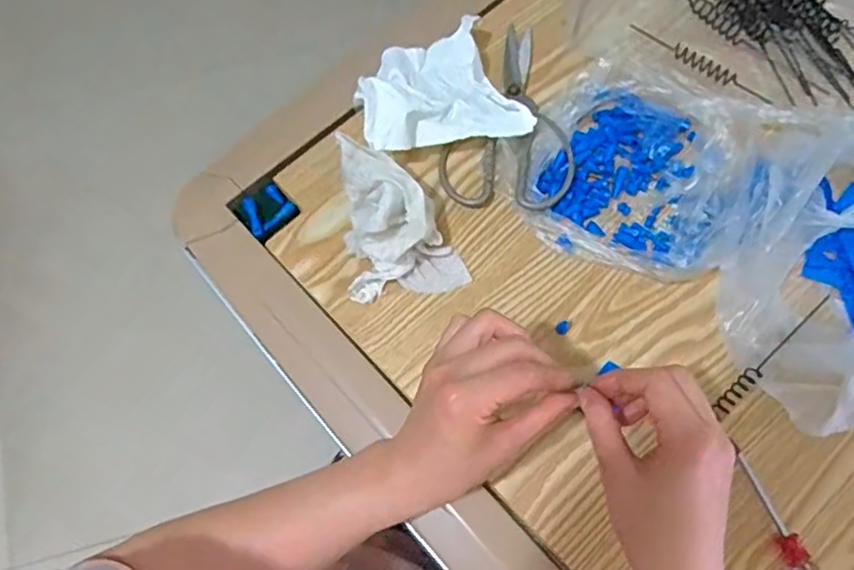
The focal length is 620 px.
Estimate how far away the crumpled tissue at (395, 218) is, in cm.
47.4
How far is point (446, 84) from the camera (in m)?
0.481
